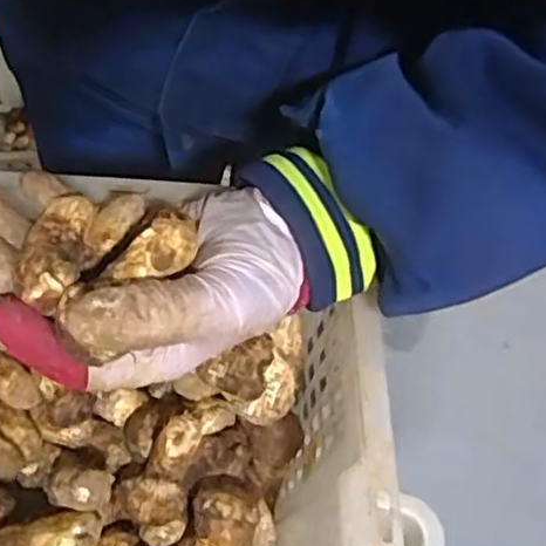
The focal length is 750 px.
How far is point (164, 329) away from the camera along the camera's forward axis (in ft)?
0.843

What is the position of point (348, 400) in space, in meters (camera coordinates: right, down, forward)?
(0.033, 0.056, 0.332)

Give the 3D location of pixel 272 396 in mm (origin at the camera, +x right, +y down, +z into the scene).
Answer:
(-1, 62, 376)

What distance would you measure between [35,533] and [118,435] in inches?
2.73

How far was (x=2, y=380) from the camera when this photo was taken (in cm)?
38.5

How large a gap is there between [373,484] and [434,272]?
0.286 feet

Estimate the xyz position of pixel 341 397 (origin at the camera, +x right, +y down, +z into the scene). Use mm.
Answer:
(30, 57, 343)

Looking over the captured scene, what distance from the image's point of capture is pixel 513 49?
30.2 cm

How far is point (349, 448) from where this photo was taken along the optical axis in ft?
1.050

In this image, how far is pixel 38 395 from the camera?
15.19 inches

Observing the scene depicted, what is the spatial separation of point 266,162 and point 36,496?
0.219 meters

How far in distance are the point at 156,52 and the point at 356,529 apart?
27.8 cm

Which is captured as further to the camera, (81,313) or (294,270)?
(294,270)

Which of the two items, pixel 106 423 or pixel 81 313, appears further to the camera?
pixel 106 423

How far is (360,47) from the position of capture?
1.246ft

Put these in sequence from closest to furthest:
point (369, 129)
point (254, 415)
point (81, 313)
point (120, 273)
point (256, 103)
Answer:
point (81, 313), point (120, 273), point (369, 129), point (254, 415), point (256, 103)

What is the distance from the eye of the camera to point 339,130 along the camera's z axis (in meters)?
0.304

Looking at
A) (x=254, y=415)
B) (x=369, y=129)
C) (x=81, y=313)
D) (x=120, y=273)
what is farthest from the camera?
(x=254, y=415)

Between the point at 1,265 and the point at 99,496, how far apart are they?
5.32 inches

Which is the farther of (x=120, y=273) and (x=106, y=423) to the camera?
(x=106, y=423)

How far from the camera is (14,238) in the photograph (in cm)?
29.2

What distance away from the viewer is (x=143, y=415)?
1.276 ft

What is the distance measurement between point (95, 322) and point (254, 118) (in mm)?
231
